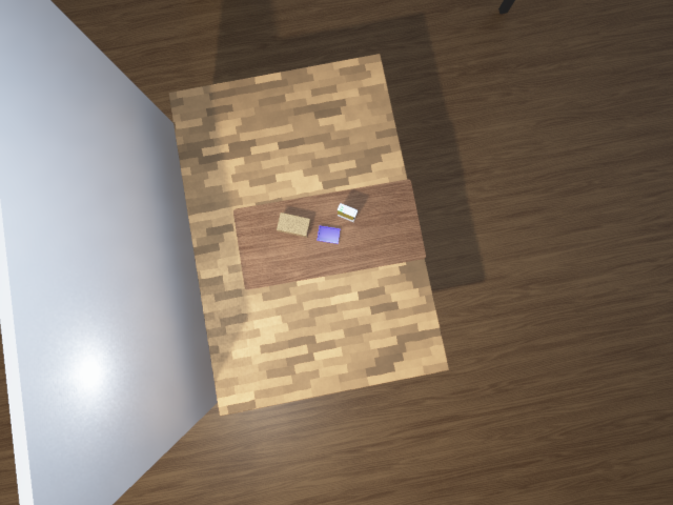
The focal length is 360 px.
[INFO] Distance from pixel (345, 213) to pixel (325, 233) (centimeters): 11 cm
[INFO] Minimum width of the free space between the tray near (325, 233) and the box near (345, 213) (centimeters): 4 cm
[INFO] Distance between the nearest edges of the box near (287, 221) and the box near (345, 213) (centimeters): 9 cm
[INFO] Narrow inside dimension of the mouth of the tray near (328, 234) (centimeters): 4 cm
